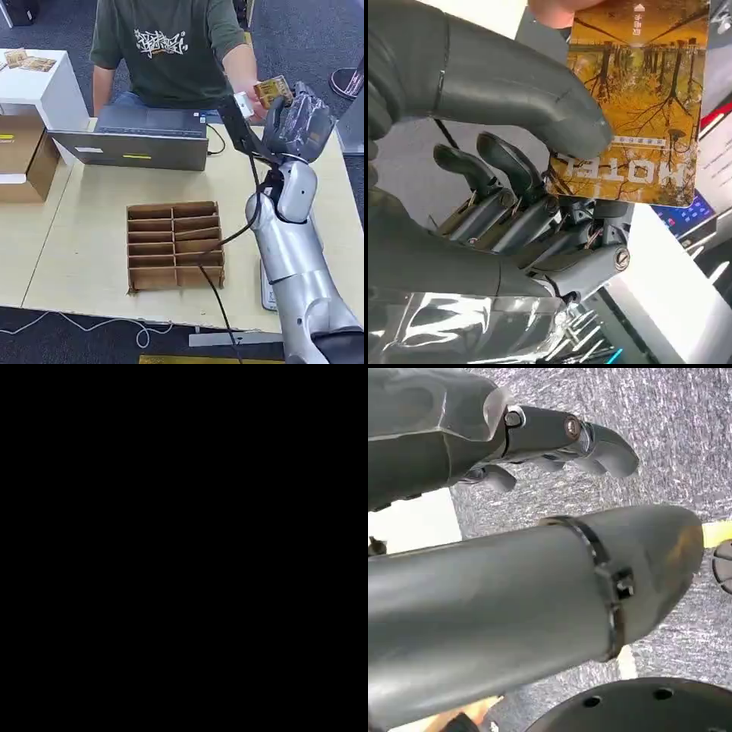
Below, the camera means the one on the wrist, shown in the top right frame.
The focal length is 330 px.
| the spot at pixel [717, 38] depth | 3.58 m |
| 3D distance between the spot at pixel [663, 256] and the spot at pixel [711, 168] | 6.26 m |
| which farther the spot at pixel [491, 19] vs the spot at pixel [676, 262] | the spot at pixel [676, 262] |
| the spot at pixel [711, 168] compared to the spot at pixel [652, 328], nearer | the spot at pixel [652, 328] |
